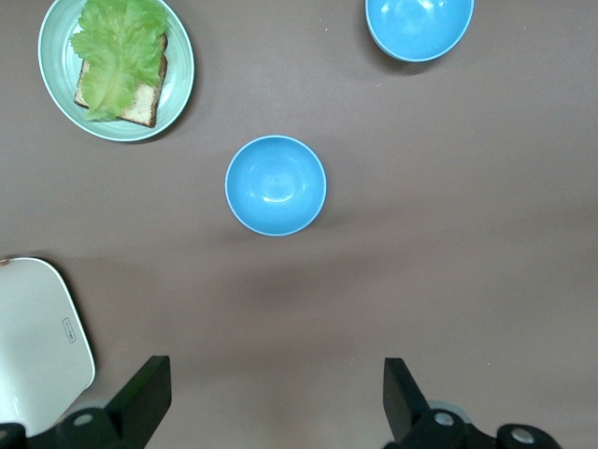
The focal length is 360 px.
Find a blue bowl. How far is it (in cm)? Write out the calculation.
Pixel: (275, 184)
Edges: (225, 186), (325, 186)
Span in pixels = 325 - 225 = 100 px
True span ≈ 13.4 cm
Distance = focal length × true span / span in pixels = 360 × 13.4 / 100 = 48.2 cm
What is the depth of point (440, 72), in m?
0.505
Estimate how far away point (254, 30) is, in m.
0.489
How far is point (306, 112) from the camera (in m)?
0.513
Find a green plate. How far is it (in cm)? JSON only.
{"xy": [59, 61], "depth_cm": 48.0}
